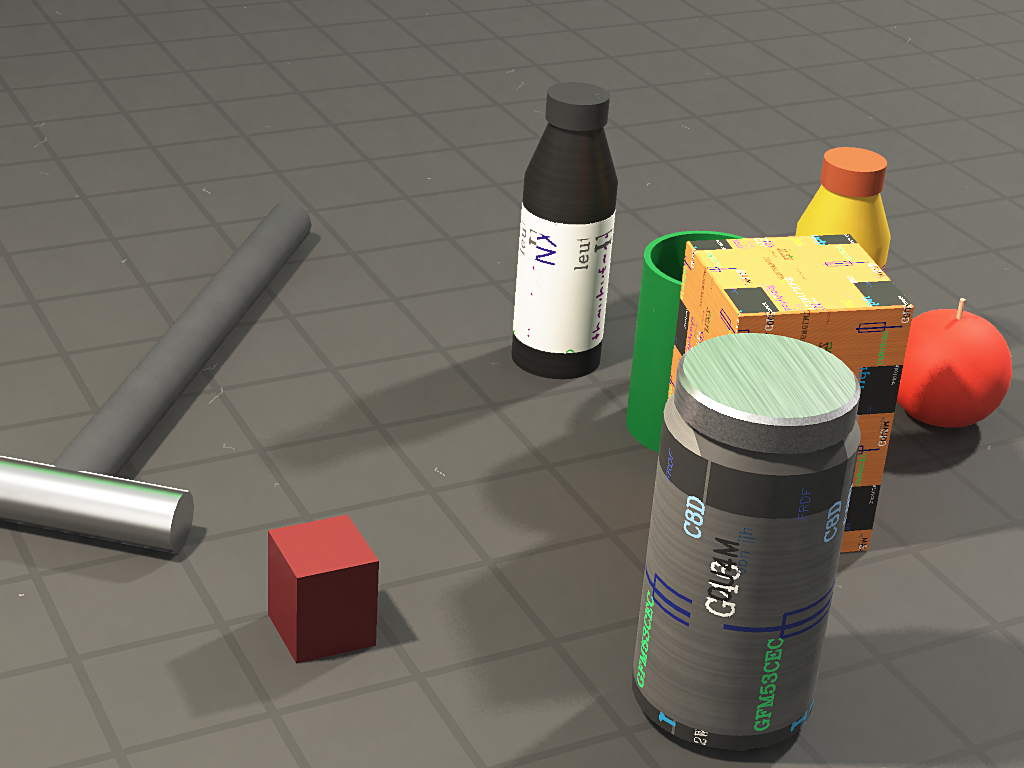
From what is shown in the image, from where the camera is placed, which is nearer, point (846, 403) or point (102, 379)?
point (846, 403)

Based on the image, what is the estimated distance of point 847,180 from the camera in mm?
902

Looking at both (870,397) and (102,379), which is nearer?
(870,397)

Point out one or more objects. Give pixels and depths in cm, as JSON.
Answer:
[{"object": "bottle", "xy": [566, 238], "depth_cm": 92.0}, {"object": "block", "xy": [322, 588], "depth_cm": 73.5}]

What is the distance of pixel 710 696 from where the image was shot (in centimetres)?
70.0

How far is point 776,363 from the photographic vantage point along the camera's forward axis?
67.8cm

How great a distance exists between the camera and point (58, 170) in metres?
1.142

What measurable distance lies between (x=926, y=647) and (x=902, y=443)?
0.164 meters

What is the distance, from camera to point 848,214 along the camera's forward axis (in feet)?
2.982

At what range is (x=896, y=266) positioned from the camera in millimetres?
1100

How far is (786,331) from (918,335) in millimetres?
169

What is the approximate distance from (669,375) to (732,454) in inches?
9.03

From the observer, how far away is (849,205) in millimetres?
908

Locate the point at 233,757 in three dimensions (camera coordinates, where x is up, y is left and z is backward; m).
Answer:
(-0.137, 0.102, -0.698)

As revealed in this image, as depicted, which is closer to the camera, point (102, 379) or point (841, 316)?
point (841, 316)

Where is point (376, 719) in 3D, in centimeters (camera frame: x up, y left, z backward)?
(-12.7, 5.1, -72.1)

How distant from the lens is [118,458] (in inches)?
33.03

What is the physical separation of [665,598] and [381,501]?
0.195 metres
